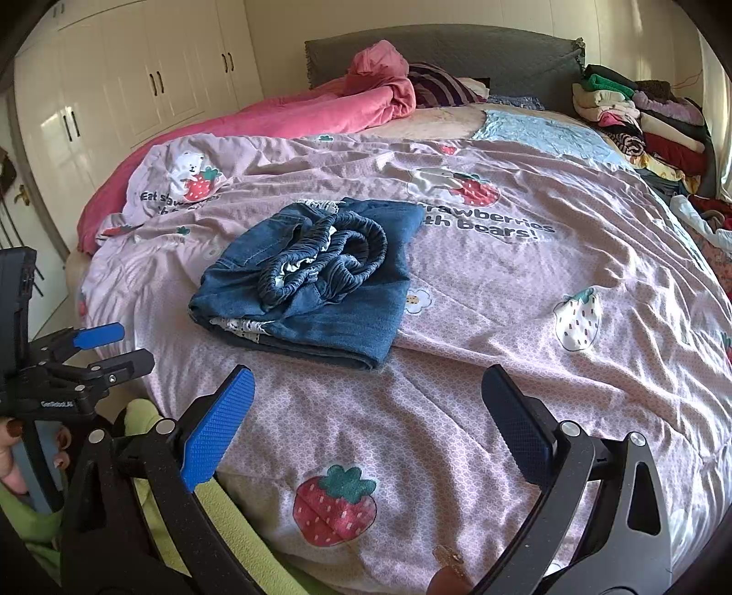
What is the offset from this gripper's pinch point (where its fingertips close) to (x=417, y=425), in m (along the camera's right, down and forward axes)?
(0.033, 0.051, 0.039)

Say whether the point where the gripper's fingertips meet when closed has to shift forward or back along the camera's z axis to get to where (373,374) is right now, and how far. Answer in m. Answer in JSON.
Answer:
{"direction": "forward", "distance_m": 0.072}

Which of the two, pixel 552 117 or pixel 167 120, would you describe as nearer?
pixel 552 117

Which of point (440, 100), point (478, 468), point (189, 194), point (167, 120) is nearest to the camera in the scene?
point (478, 468)

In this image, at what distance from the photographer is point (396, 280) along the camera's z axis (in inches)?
9.64

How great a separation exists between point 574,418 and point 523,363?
0.060m

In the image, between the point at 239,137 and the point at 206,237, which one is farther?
the point at 239,137

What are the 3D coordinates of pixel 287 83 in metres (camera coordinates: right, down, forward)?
(-0.752, -2.017, 2.097)

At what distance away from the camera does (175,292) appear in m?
0.310

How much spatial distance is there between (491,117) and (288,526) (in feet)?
4.279

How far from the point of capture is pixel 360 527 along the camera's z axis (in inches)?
5.27

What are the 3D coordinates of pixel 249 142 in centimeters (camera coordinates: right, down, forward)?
(-28.3, -36.7, 57.8)

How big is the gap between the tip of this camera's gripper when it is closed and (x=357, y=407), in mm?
75

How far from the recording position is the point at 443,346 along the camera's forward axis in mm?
191

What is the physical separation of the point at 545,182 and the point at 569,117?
145.6cm

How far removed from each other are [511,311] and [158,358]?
370 millimetres

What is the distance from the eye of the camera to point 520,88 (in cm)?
130.7

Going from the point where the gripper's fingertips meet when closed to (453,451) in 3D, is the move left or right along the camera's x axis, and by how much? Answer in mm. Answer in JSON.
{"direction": "right", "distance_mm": 54}

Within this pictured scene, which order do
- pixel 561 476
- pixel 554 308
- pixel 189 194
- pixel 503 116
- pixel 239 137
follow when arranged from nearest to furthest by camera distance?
pixel 561 476 → pixel 554 308 → pixel 189 194 → pixel 239 137 → pixel 503 116

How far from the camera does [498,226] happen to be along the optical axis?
0.318 meters

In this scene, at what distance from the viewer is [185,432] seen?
63 mm

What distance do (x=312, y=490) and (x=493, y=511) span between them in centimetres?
11.8

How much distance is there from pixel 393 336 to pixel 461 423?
0.259 feet

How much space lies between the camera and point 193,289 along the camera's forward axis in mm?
307

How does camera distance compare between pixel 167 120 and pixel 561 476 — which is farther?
pixel 167 120

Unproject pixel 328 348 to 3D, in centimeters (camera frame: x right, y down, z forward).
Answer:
(-2.7, 4.0, 19.9)

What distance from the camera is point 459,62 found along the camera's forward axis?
4.437 feet
